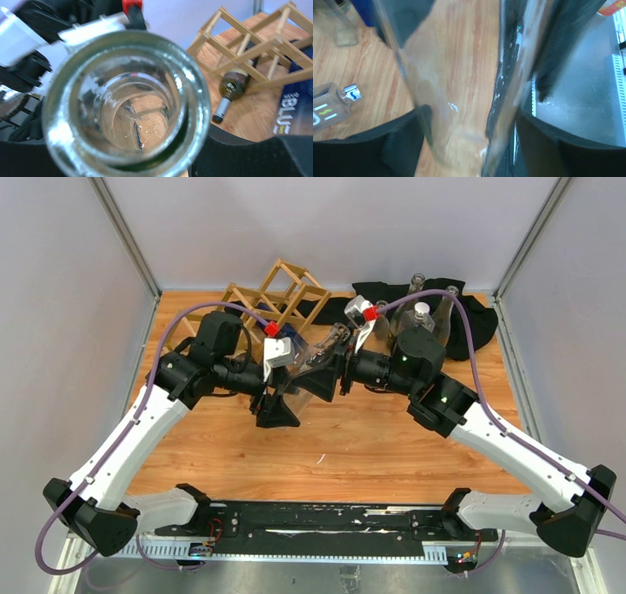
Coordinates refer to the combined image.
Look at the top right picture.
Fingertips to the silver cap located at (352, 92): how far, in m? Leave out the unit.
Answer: 0.278
